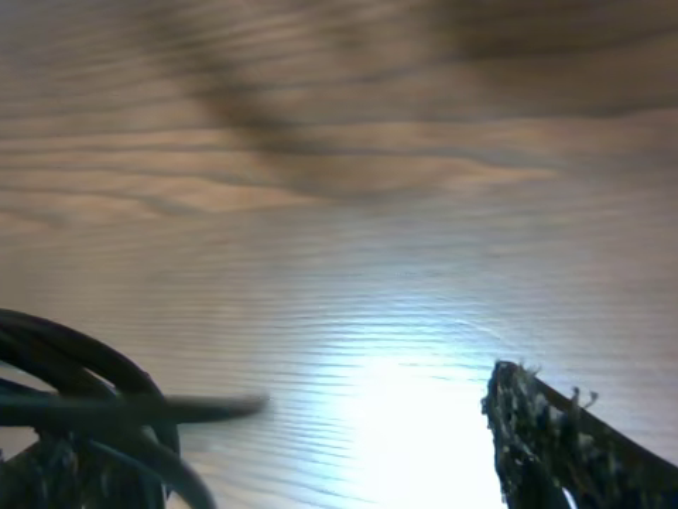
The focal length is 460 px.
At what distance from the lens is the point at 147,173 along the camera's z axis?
25.3 cm

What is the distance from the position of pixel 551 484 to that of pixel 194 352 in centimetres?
22.2

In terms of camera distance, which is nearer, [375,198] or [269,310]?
[375,198]

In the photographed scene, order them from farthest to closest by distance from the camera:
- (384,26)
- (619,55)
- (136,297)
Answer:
(136,297) → (384,26) → (619,55)

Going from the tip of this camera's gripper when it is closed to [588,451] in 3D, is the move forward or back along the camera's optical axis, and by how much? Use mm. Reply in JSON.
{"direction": "back", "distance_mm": 28}

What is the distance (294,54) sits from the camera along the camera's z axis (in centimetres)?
21.8

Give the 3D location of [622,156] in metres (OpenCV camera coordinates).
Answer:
(0.111, -0.038, 0.184)

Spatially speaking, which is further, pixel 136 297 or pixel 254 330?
pixel 136 297

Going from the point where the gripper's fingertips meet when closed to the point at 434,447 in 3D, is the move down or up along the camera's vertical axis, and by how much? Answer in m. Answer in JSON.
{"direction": "down", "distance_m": 0.059}

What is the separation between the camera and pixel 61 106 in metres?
0.265

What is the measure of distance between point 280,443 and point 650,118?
0.748 feet

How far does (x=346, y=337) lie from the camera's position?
0.229 meters

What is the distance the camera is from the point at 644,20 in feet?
0.577

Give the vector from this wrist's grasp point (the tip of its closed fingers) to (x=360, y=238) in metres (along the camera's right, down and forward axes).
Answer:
(0.015, -0.042, 0.125)

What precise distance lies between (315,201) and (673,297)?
6.06 inches

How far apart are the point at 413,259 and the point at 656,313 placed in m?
0.098

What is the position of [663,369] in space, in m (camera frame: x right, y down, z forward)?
(0.130, 0.046, 0.190)

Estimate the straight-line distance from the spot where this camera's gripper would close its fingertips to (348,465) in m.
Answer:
0.163

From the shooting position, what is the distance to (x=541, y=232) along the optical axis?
19.6 centimetres

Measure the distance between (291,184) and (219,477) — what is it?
177 millimetres

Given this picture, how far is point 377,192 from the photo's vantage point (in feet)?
0.705

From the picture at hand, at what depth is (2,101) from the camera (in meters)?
0.280

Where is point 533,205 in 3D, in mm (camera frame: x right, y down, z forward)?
(81, -20, 196)

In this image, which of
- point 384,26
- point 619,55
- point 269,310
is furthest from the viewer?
point 269,310

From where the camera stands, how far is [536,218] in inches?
7.73

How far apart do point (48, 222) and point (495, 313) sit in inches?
10.57

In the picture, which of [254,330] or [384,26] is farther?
[254,330]
